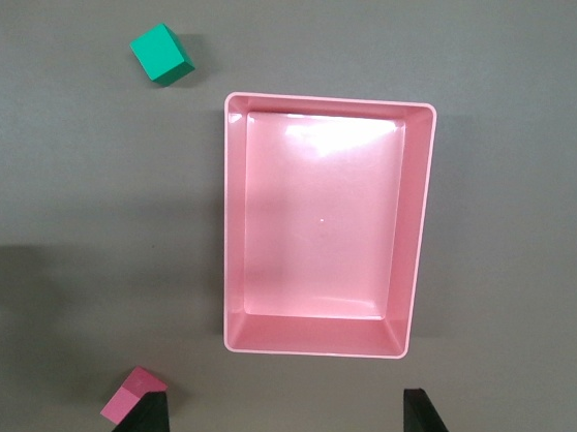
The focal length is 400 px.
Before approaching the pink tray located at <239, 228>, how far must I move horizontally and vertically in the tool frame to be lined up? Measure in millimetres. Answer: left 86 millimetres and up 43 millimetres
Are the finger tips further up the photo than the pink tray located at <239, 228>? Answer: no
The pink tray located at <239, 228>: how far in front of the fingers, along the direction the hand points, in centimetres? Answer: ~39.5 centimetres
